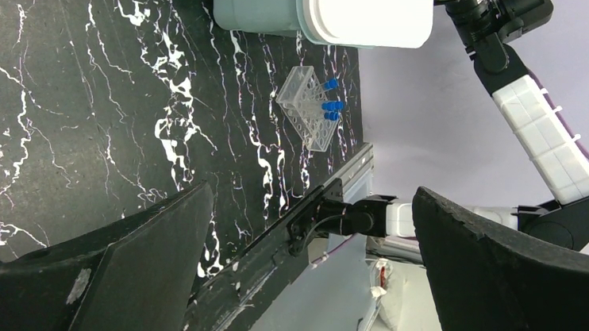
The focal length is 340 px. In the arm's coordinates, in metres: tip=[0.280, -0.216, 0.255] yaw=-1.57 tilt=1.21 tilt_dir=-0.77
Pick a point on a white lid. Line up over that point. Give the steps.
White lid: at (361, 13)
Spot straight below the gripper: (40, 145)
Offset right in the image ≈ 0.211 m
Offset up in the image ≈ 0.120 m
Image right, in the arm's axes = (cos(yaw), sin(yaw)) = (cos(-1.57), sin(-1.57)) = (0.001, -1.000)
Image up, in the arm's axes = (-sin(yaw), cos(yaw)) = (1.000, 0.001)
Move = offset right × image right + offset up × image up = 0.211 × (0.001, -1.000) + 0.120 × (1.000, 0.001) = (0.120, -0.211) m
Goal = tip + move = (0.280, -0.216) + (0.120, -0.211) = (0.400, -0.427) m
Length of the move = √(0.120² + (-0.211)²) = 0.243 m
Lined up to begin with (within 0.02 m)? 0.243 ≥ 0.02, so no
